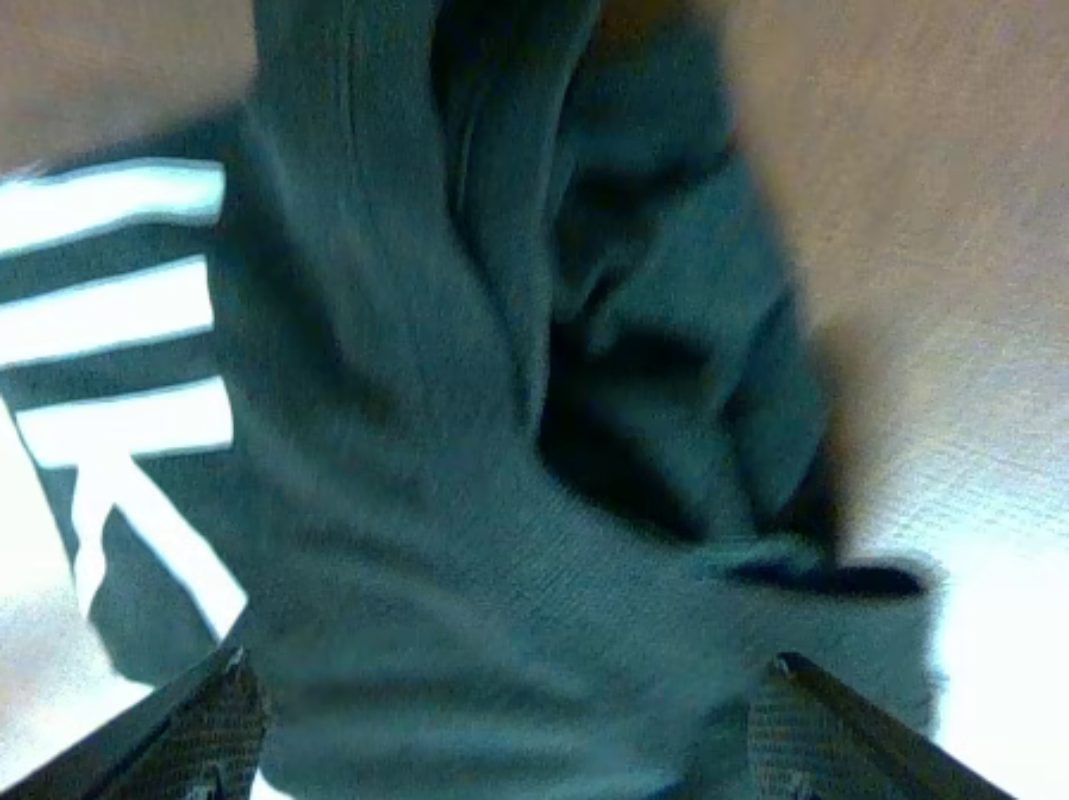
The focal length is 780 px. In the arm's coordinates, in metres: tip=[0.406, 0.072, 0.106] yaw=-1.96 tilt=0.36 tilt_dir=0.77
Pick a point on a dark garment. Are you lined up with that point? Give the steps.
Dark garment: pixel (467, 429)
Going straight down, the gripper lands at: (644, 439)
Offset right in the image ≈ -0.043 m
Offset up in the image ≈ 0.001 m
Image right, in the arm's axes = (cos(yaw), sin(yaw)) = (cos(-1.96), sin(-1.96)) = (-0.379, -0.925)
Image up, in the arm's axes = (-sin(yaw), cos(yaw)) = (0.925, -0.379)
Move = offset right · image right + offset up · image up = -0.043 · (-0.379, -0.925) + 0.001 · (0.925, -0.379) = (0.017, 0.039) m
Goal = tip + move = (0.406, 0.072) + (0.017, 0.039) = (0.423, 0.111) m
Length of the move = √(0.017² + 0.039²) = 0.043 m
Lined up (within 0.02 m)? 0.043 ≥ 0.02, so no
